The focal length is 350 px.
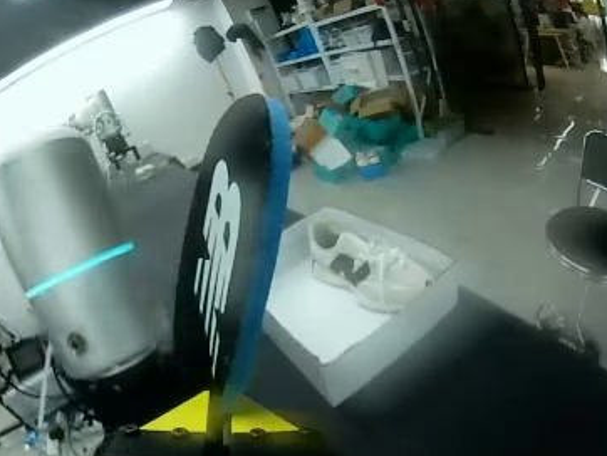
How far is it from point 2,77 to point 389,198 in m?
4.519

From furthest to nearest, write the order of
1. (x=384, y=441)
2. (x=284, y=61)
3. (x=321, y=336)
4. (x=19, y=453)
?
(x=284, y=61) > (x=19, y=453) > (x=321, y=336) > (x=384, y=441)

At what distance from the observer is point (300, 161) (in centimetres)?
399.9

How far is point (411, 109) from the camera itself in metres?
3.213

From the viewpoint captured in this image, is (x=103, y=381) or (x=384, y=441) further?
(x=384, y=441)

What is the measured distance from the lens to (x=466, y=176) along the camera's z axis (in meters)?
2.600

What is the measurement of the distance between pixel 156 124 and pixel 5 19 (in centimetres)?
255.2

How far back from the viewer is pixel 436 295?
21.10 inches

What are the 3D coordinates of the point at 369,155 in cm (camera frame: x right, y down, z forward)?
(61.8, -66.2, 316.1)

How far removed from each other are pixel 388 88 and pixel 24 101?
419.0 centimetres

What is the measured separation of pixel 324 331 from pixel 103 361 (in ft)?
1.544

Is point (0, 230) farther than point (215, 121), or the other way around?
point (215, 121)

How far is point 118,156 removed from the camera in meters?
1.472

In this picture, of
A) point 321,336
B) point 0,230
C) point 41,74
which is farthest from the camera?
point 41,74

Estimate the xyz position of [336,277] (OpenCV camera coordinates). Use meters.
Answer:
(0.067, 0.097, 0.708)

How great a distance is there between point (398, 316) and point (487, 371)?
0.568 feet

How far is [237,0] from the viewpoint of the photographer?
14.134ft

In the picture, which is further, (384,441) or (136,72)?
(136,72)

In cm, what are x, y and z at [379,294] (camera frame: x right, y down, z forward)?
(13.8, 11.4, 61.6)

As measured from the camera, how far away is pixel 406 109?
10.530 ft

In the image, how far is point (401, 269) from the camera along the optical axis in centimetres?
61.2

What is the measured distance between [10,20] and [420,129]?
4.780 metres

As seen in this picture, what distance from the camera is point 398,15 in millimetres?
2818
